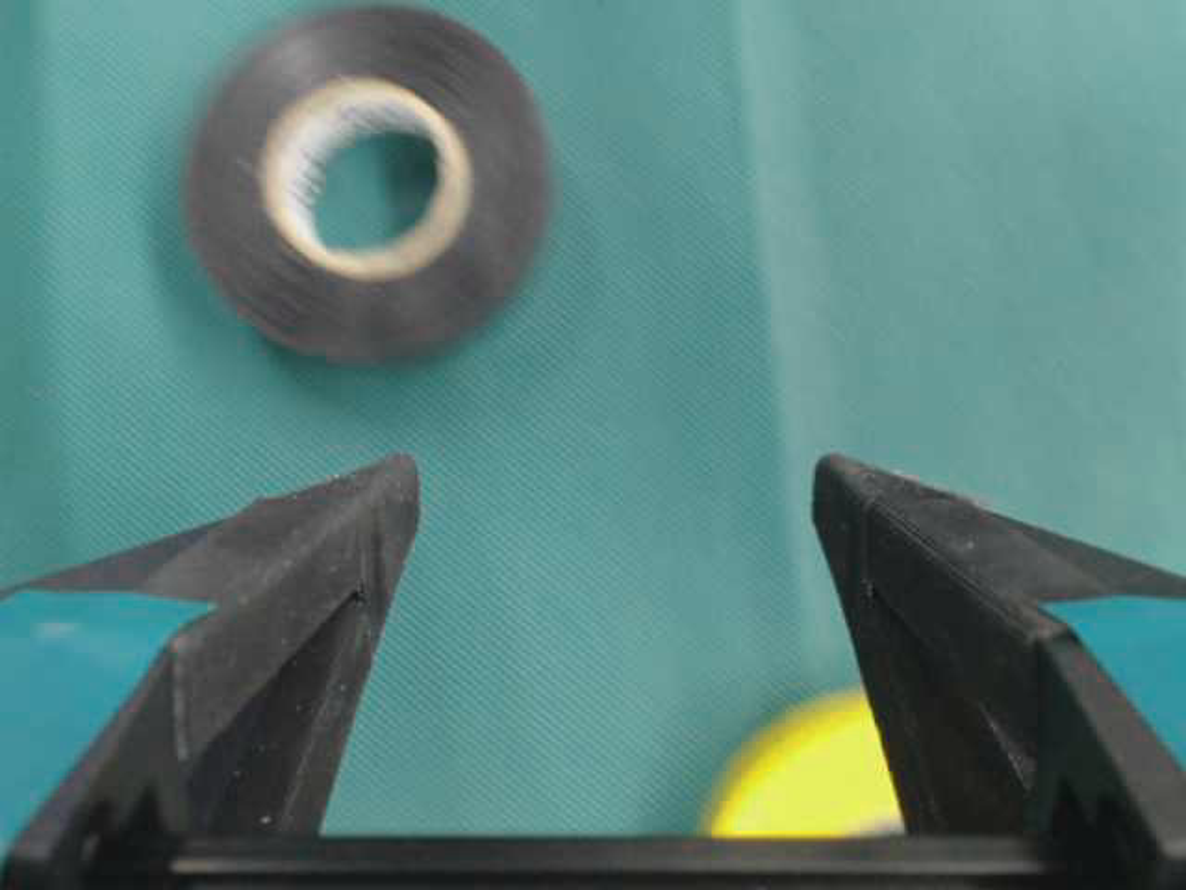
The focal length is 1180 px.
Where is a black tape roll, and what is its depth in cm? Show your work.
Location: (347, 75)
Edges: (188, 184), (547, 184)
Size in pixels = 547 - 188 = 359 px
Physical size ≈ 6.8 cm
Distance = focal length × physical size / size in pixels = 1180 × 6.8 / 359 = 22.4 cm
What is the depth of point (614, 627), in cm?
23.5
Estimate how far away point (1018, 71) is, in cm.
24.2
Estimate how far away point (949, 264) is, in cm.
24.0
